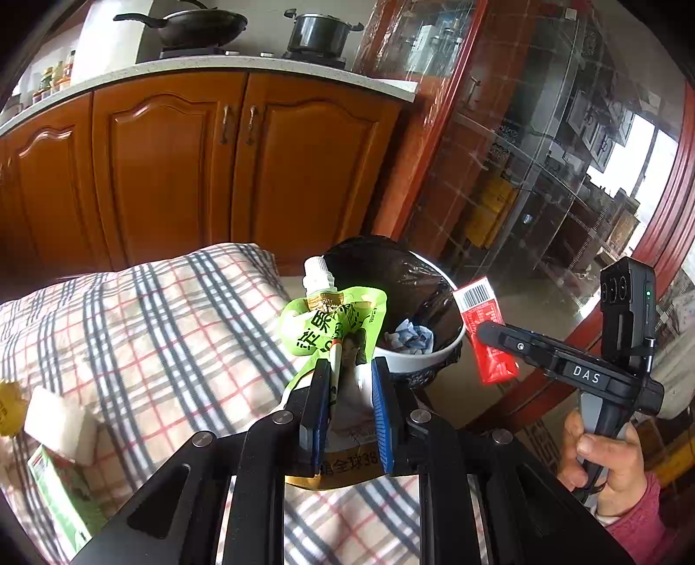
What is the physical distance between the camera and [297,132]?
669mm

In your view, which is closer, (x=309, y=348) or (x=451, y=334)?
(x=309, y=348)

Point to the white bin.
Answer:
[417, 360]

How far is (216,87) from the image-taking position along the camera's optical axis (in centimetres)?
48.6

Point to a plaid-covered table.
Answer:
(152, 330)

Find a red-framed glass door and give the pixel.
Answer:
[543,152]

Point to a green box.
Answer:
[65,491]

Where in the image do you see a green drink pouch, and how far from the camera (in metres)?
[335, 322], 0.124 metres

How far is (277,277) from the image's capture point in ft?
1.252

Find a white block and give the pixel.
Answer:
(61, 422)

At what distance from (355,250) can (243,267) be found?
0.533 ft

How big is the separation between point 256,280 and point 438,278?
0.882 ft

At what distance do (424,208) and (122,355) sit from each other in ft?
2.667

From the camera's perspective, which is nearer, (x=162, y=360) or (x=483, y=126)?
(x=162, y=360)

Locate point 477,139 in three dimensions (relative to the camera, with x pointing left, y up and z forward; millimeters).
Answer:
(-378, 468, 646)

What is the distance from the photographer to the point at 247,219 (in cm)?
81.2

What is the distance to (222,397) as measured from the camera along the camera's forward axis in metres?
0.210

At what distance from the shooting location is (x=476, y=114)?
1.954 ft

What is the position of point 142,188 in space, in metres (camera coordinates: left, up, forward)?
(0.618, 0.323, 0.591)

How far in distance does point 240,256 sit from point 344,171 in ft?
1.930

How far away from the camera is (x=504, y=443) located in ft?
0.202

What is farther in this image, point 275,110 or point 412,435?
point 275,110

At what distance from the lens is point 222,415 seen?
7.81 inches
